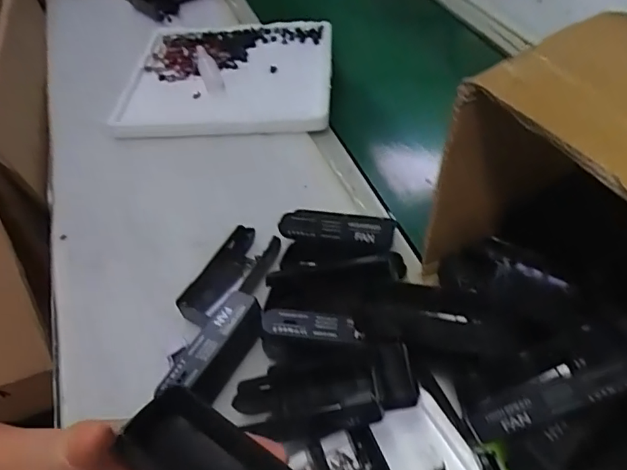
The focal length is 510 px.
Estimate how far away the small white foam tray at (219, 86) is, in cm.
70.2
